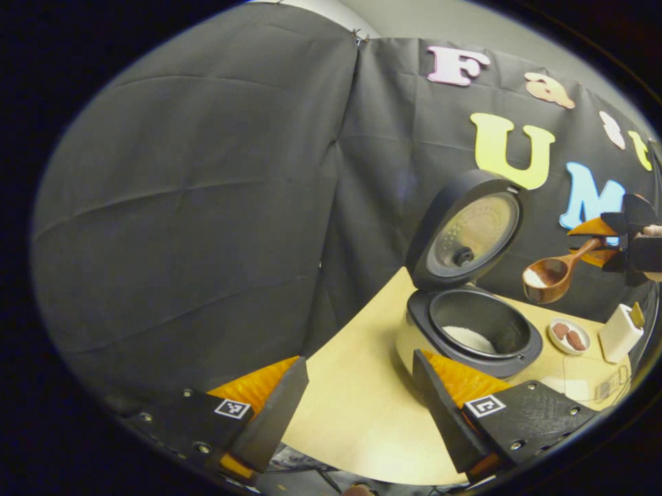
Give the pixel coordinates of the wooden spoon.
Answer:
(551, 275)

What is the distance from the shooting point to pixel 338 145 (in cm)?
89.5

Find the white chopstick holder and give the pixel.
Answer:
(620, 332)

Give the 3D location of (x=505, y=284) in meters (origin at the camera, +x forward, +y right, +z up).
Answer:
(0.682, 0.707, -0.170)

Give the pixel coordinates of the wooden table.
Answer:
[358, 427]

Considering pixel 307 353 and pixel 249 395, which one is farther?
pixel 307 353

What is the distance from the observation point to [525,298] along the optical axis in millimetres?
633

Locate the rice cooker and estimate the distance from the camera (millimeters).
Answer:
(468,337), 379 millimeters

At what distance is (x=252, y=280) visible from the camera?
0.73 m

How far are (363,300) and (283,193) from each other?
2.230ft

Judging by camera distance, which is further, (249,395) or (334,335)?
(334,335)

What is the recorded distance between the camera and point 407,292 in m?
0.68

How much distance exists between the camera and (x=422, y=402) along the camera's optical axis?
0.28m

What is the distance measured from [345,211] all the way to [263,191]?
381 millimetres

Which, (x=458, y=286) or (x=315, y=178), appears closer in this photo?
(x=458, y=286)

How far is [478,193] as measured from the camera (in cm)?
24.4

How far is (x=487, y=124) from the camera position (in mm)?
552

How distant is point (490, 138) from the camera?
22.34 inches

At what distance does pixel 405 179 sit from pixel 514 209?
0.57m

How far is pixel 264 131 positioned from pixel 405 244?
0.74m

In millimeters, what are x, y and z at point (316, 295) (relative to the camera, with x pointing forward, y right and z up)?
(1052, -73, -265)
